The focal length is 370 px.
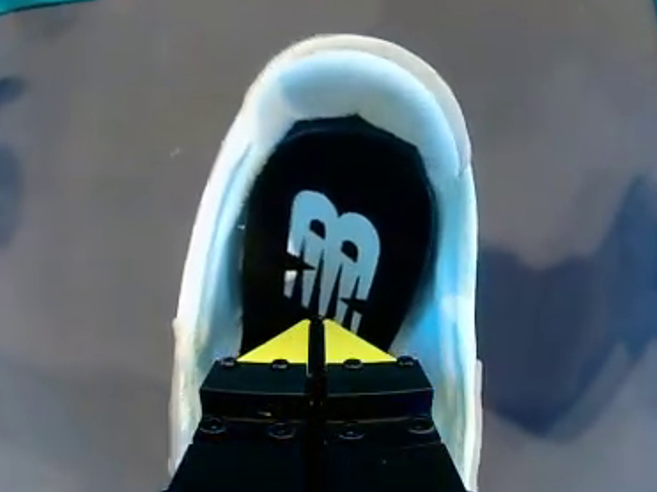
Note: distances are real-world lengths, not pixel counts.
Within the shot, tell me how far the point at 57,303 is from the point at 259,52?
206 millimetres

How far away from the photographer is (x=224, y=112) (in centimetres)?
18.1

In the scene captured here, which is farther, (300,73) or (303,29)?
(303,29)

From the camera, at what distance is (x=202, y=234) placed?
103mm

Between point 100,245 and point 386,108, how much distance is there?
19.1cm

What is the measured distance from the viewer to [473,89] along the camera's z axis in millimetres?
175

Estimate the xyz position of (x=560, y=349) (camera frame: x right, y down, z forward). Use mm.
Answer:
(140, 69, 191)

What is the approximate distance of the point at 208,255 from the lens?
10.3cm

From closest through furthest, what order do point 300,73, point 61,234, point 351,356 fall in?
1. point 300,73
2. point 351,356
3. point 61,234

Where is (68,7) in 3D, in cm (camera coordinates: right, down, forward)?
(-18.6, -15.9, 17.4)

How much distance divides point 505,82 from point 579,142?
0.193ft

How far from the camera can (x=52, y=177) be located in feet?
0.619

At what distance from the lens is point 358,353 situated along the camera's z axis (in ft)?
0.320

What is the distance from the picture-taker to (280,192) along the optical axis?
0.334ft

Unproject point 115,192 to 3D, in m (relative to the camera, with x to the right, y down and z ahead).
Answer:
(-0.122, -0.027, 0.188)

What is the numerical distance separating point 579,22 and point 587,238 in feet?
0.450

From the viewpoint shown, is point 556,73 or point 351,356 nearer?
point 351,356

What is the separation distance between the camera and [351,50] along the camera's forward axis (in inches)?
2.64

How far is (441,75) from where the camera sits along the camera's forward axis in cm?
17.5

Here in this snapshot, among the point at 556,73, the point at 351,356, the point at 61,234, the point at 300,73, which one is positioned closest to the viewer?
the point at 300,73

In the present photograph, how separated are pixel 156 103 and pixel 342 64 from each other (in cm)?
15.6

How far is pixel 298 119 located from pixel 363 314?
6.9 centimetres

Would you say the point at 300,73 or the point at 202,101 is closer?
the point at 300,73
